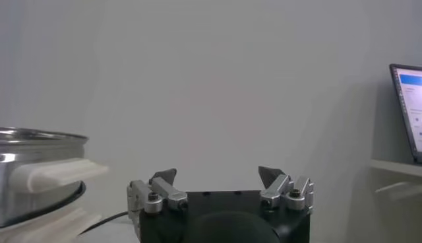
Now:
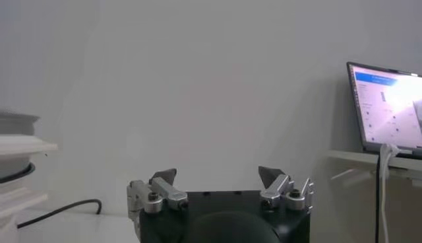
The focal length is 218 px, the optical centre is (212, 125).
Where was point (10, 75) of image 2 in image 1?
[57, 94]
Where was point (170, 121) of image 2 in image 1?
[203, 132]
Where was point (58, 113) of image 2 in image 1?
[98, 127]
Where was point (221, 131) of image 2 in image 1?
[254, 141]
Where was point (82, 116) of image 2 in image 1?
[119, 130]
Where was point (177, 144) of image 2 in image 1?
[211, 155]
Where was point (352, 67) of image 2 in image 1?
[396, 70]
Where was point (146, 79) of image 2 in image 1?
[179, 92]
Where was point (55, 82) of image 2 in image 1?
[94, 98]
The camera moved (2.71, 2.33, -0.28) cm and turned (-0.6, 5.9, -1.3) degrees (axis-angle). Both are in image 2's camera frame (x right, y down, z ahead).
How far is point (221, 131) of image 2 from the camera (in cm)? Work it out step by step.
Match in image 1: (254, 141)
Lens distortion: small
Corrected for the turn = (254, 141) rotated by (0.6, -5.9, 1.3) degrees = (231, 139)
Parallax in x = 231 − 221 = 10 px
Pixels from centre = 231 − 212 = 19 px
Depth = (focal length × move right − pixels from centre × move ahead) / parallax = (218 × 2.71 − 19 × (-0.28)) / 10 = (590.78 − (-5.32)) / 10 = 596.1 / 10 = 59.6 cm
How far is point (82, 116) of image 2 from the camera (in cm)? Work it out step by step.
Match in image 1: (119, 130)
Lens distortion: small
Corrected for the turn = (119, 130) rotated by (0.6, -5.9, 1.3) degrees = (91, 125)
Parallax in x = 91 − 82 = 9 px, too small to triangulate
Depth by eye ≈ 53.7 cm
